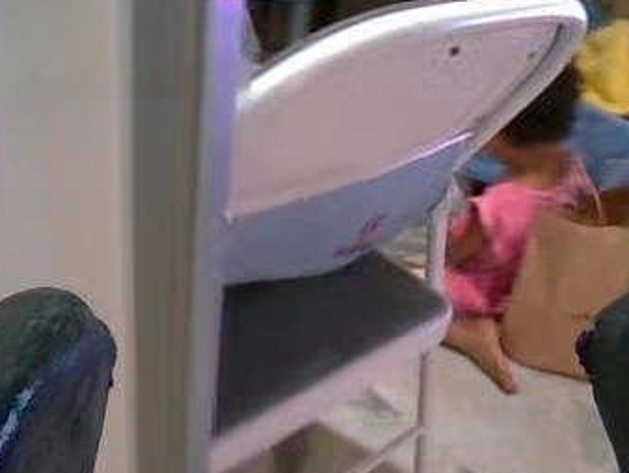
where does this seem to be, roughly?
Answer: indoors, on a pale floor
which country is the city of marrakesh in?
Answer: morocco
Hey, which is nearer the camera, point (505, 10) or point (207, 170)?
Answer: Point (207, 170) is closest.
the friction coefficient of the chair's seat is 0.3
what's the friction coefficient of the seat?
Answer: 0.3
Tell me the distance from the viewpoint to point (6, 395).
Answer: That's 7.3 cm.
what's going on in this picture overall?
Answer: a pale folding chair with a dark seat stands in the middle, next to a light vertical panel or post on the left. behind it, someone in pink is sitting on the floor near a brown bag or box. dark gripper fingers poke in at both sides, and the whole shot is a bit blurry.
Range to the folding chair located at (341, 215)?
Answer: It's 75.1 cm away.
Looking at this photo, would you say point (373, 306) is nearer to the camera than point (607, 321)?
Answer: No.
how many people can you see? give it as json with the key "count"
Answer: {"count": 1}
